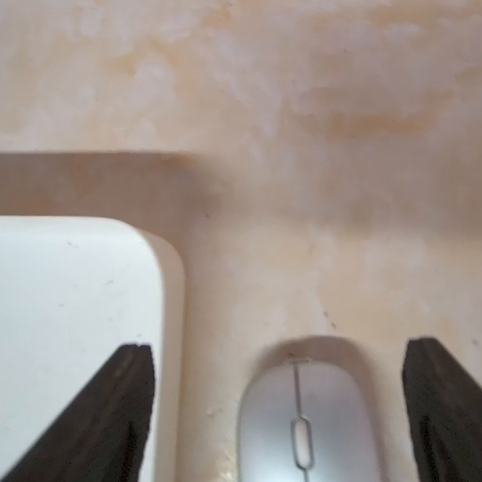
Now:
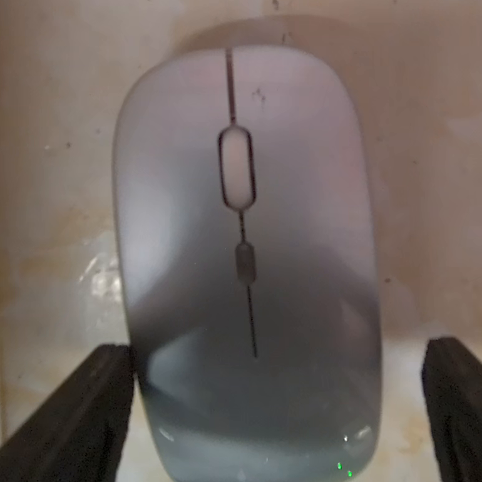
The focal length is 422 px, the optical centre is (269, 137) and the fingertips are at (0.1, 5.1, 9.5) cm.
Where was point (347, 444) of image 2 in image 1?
out of view
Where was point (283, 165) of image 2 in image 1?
[327, 435]
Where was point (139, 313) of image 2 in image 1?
out of view
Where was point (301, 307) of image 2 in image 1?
out of view
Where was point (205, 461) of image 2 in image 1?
out of view
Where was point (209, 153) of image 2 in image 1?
[287, 435]
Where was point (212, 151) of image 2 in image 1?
[288, 433]
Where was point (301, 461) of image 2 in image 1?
out of view
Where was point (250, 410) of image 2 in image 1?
out of view
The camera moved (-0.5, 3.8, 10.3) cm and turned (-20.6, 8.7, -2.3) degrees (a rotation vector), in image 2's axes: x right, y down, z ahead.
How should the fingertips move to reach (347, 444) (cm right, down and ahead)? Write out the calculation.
Same point in image 1: out of view, so can't triangulate
Estimated depth ≈ 8.9 cm
Right of the camera ≈ 1.6 cm
Down from the camera ≈ 6.0 cm
Offset = (right, down, depth) - fingertips = (1.6, 6.0, 8.9) - (0.1, 5.1, 9.5) = (1.5, 0.9, -0.6) cm
Would the fingertips close on that exact spot? yes
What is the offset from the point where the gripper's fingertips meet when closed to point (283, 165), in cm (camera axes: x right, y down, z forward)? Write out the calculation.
Same point in image 1: (327, 435)
Lens distortion: small, but non-square pixels can throw off triangulation
Estimated depth ≈ 8.4 cm
Right of the camera = (x - centre x) × depth / focal length = (283 - 269) × 8.4 / 422 = 0.3 cm
Down from the camera = (y - centre y) × depth / focal length = (165 - 137) × 8.4 / 422 = 0.6 cm
Offset = (right, down, depth) - fingertips = (0.3, 0.6, 8.4) - (0.1, 5.1, 9.5) = (0.2, -4.5, -1.1) cm
Would the fingertips close on that exact spot? no
